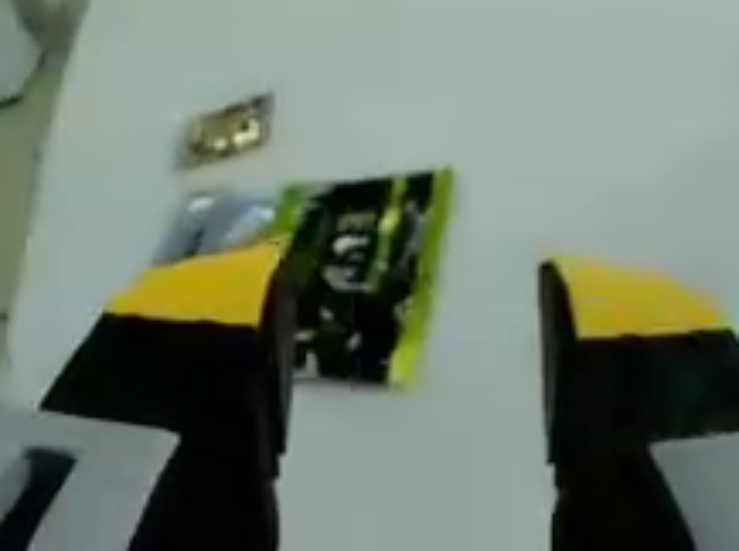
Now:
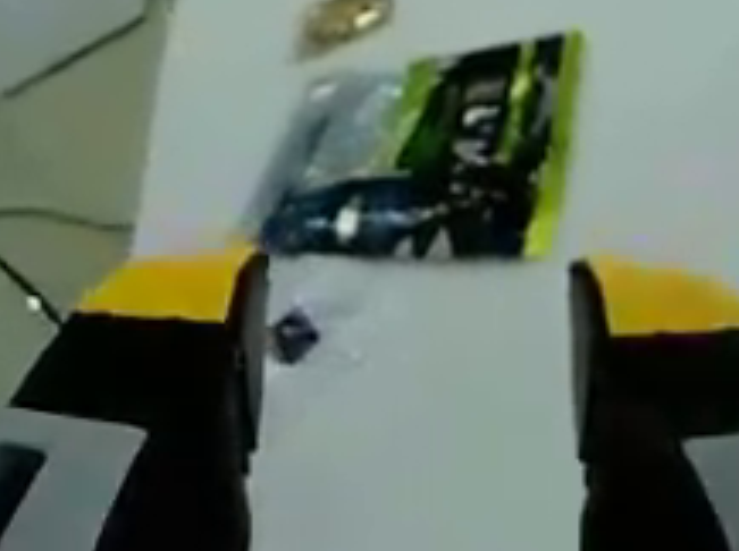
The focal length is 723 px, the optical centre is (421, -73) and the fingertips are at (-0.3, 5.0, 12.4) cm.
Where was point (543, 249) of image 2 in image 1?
[406, 377]
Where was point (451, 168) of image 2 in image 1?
[320, 293]
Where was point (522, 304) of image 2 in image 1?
[387, 427]
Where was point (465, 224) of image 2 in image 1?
[332, 349]
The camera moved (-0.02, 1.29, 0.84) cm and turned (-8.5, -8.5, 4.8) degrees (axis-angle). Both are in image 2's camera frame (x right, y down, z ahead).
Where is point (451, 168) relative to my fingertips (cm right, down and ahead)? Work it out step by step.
In image 1: (320, 293)
Lens distortion: too large to triangulate
Depth by eye ~ 29.6 cm
Right of the camera ~ 1.3 cm
Down from the camera ~ 10.3 cm
From the fingertips = (right, down, depth) - fingertips = (1.3, 10.3, 29.6) - (-0.3, 5.0, 12.4) = (1.6, 5.3, 17.2) cm
Would closing now pinch that exact spot? no
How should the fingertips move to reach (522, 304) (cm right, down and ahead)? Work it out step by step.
In image 1: (387, 427)
Lens distortion: too large to triangulate
Depth by eye ~ 22.7 cm
Right of the camera ~ 3.6 cm
Down from the camera ~ 13.2 cm
From the fingertips = (right, down, depth) - fingertips = (3.6, 13.2, 22.7) - (-0.3, 5.0, 12.4) = (3.9, 8.2, 10.3) cm
Would closing now pinch that exact spot? no
